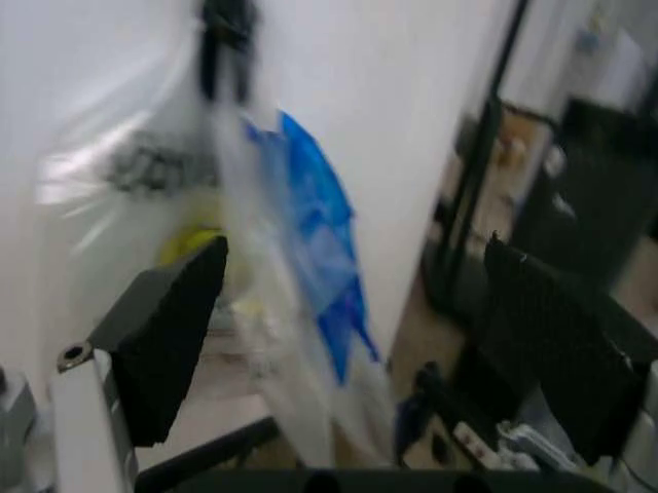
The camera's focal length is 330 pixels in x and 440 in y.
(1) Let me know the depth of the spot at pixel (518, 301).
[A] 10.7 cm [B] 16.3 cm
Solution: A
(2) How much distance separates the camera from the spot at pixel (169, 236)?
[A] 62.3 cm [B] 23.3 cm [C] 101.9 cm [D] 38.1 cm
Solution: D
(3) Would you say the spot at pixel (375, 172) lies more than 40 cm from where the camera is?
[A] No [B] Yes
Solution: B
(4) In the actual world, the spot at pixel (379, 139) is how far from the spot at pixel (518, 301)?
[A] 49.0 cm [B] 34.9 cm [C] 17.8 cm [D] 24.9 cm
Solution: A
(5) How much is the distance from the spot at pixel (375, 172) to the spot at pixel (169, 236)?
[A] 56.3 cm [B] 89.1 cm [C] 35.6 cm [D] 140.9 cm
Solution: C
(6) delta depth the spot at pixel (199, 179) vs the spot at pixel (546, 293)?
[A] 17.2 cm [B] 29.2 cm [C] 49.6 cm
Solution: B
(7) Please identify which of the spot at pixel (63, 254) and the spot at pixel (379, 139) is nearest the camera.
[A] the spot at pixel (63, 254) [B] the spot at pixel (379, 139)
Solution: A
